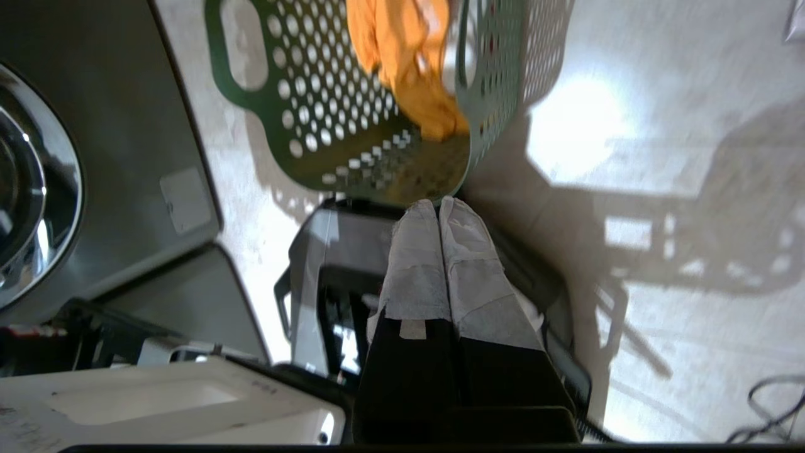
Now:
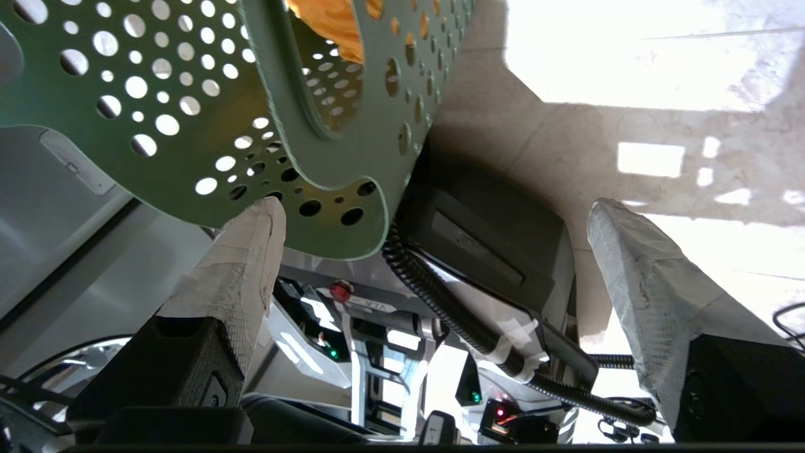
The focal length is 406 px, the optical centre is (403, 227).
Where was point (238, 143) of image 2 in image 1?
[351, 163]
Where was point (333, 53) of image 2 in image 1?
[415, 130]
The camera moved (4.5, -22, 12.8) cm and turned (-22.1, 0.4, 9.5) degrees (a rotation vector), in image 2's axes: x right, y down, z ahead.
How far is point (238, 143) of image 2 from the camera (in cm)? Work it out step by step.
Same point in image 1: (351, 163)
Lens distortion: small
Corrected for the turn = (351, 163) rotated by (22.1, -0.4, -9.5) degrees = (315, -5)
Disparity in y = -5 − 143 = -148 px
Pixels from centre = -5 − 227 = -232 px
Depth = (focal length × move down − pixels from centre × move ahead) ÷ disparity = (406 × (-22) − (-232) × 12.8) ÷ (-148) = (-8932 − (-2969.6)) ÷ (-148) = -5962.4 ÷ (-148) = 40.3 cm
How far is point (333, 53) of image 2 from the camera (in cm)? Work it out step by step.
Same point in image 1: (415, 130)
Lens distortion: small
Corrected for the turn = (415, 130) rotated by (22.1, -0.4, -9.5) degrees = (380, -63)
Disparity in y = -63 − 53 = -116 px
Pixels from centre = -63 − 227 = -290 px
Depth = (focal length × move down − pixels from centre × move ahead) ÷ disparity = (406 × (-22) − (-290) × 12.8) ÷ (-116) = (-8932 − (-3712)) ÷ (-116) = -5220 ÷ (-116) = 45.0 cm
